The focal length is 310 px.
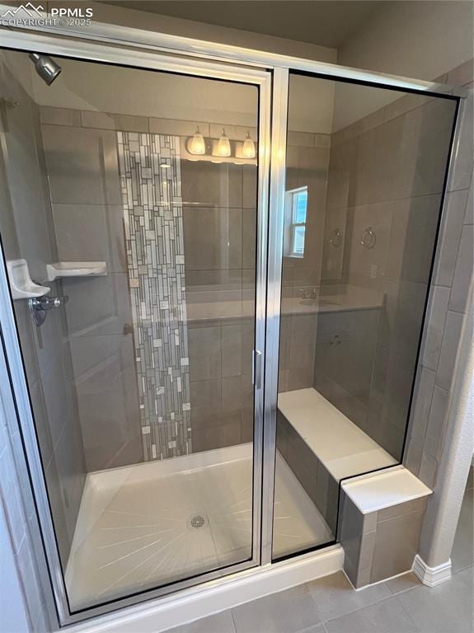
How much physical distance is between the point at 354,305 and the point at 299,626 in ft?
4.91

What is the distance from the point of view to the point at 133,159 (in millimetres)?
1570

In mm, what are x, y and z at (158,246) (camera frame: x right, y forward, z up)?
(-431, 1693, 388)

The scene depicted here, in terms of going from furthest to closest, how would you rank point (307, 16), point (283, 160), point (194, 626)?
point (307, 16) > point (194, 626) > point (283, 160)

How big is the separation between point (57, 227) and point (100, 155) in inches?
16.3

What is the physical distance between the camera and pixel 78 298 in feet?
5.29

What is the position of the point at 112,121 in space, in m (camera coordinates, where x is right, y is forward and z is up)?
(-0.61, 1.50, 0.95)

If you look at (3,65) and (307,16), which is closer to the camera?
(3,65)

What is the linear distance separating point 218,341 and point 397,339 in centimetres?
98

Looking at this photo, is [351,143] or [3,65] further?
[351,143]

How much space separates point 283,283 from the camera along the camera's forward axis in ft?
3.87

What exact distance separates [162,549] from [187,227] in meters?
1.62

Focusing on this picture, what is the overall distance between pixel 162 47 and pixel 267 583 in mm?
1952

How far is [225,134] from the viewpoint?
166cm

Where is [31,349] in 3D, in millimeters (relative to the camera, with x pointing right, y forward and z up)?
(-731, 1096, -116)

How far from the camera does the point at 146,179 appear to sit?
5.28ft

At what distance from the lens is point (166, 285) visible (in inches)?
68.7

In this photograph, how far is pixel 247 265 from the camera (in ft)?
4.51

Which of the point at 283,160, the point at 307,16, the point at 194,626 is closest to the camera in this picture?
the point at 283,160

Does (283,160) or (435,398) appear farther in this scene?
(435,398)

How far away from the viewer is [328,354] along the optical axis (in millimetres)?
1977

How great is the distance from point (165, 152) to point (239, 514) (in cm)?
189

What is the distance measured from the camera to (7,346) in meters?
0.87
